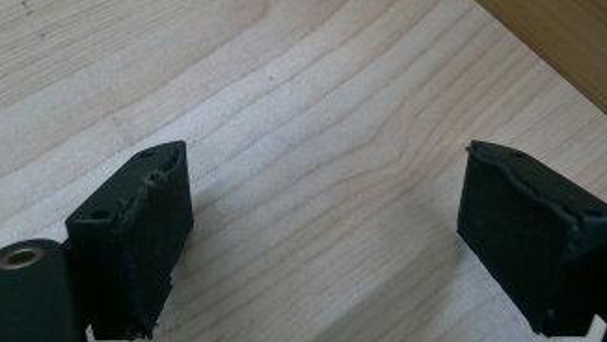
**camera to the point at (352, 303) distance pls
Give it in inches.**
~3.9 inches

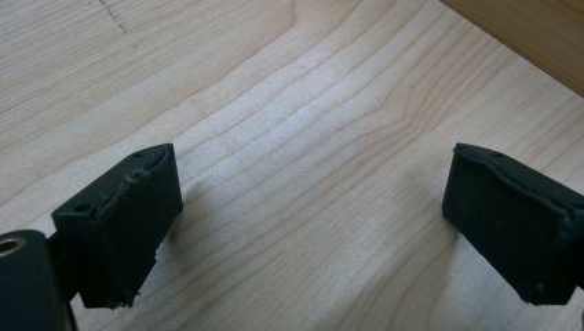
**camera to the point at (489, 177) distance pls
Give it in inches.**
~2.9 inches

